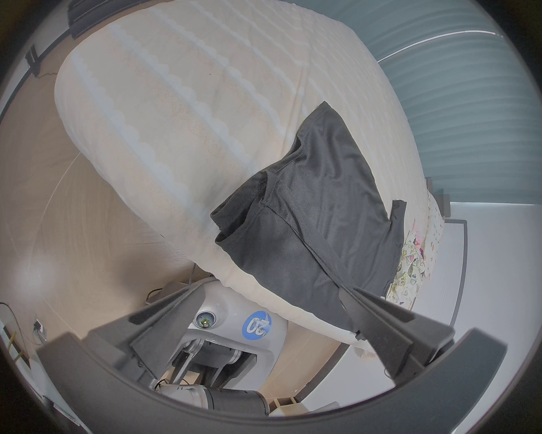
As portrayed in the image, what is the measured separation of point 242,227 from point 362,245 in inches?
10.57

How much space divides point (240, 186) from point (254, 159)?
0.124 feet

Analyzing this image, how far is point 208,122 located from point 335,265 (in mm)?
270

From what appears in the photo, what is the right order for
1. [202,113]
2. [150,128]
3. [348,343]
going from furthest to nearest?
1. [348,343]
2. [202,113]
3. [150,128]

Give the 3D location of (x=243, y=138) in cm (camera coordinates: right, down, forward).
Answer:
(-3.1, -9.3, 15.8)

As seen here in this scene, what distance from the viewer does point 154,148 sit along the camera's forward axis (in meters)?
0.114

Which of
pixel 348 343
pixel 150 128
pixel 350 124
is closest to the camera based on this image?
pixel 150 128

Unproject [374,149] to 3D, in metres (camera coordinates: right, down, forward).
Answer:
(0.284, -0.184, 0.324)

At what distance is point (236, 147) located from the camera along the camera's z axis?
0.511ft

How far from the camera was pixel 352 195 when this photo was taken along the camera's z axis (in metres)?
0.256

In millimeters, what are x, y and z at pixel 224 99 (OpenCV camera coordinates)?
(-55, -142, 144)

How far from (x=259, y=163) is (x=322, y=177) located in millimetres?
105

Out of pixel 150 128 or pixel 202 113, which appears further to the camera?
pixel 202 113

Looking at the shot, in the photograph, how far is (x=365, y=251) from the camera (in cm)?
29.2

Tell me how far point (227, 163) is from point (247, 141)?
0.039 metres

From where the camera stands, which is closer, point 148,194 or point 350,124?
point 148,194

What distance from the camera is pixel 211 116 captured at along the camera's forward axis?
0.139 meters

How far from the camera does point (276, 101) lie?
178 mm

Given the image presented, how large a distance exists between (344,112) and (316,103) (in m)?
0.094

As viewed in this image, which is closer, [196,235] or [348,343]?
[196,235]

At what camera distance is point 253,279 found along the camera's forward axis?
18.0 cm

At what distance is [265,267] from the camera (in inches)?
6.85

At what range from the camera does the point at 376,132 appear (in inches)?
13.34
